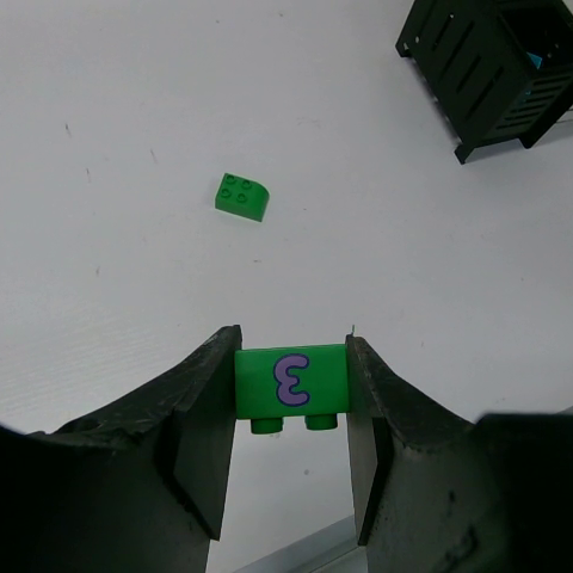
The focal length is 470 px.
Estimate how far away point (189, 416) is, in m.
0.08
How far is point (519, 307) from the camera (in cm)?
49.0
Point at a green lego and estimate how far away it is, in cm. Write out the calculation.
Location: (244, 197)
Endpoints: (219, 190), (266, 205)
Span in the image = √((266 − 219)² + (205 − 190)²) = 49 px
Actual span ≈ 4.8 cm
Distance = focal length × actual span ÷ span in the image = 470 × 4.8 ÷ 49 = 46.0 cm
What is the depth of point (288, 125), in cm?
51.5
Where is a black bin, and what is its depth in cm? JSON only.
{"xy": [474, 48], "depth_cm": 47.4}
